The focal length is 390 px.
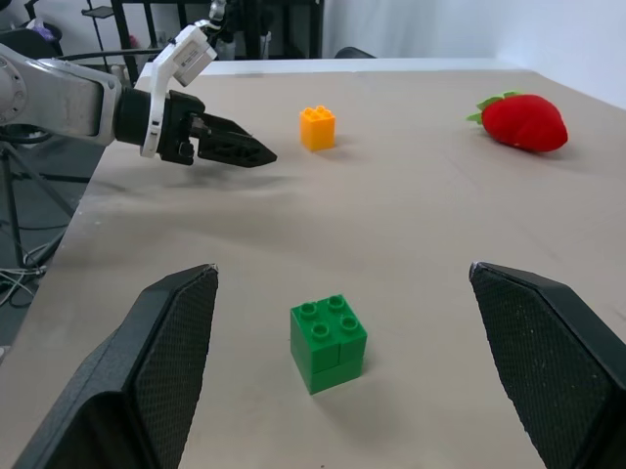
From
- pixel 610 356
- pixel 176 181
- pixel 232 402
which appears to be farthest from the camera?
pixel 176 181

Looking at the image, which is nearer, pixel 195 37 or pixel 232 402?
pixel 232 402

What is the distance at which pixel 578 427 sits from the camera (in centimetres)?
6.3

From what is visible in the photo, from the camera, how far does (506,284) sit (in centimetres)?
8.4

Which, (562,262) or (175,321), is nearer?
(175,321)

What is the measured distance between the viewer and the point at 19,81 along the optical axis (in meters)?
0.29

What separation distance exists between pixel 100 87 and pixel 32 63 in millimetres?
47

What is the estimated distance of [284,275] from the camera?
11.10 inches

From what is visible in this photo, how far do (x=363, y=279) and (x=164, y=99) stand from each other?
23.3 centimetres

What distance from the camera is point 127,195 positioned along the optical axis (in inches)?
14.51

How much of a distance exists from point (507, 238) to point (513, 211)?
5.0cm

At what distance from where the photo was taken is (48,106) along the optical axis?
0.31m

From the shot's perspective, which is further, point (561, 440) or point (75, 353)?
point (75, 353)

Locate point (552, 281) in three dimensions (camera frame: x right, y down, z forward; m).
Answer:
(0.049, 0.010, 0.078)

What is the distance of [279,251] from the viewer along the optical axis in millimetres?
304

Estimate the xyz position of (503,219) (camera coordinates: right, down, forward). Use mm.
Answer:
(178, -13, 354)

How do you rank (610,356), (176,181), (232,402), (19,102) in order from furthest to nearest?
1. (176,181)
2. (19,102)
3. (232,402)
4. (610,356)

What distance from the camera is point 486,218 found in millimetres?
354

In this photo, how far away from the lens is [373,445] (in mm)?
187

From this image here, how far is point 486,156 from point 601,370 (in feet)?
1.46

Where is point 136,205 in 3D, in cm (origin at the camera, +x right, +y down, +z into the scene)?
(-15.9, -2.6, 35.6)

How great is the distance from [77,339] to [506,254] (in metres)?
0.31

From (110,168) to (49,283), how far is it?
0.18m
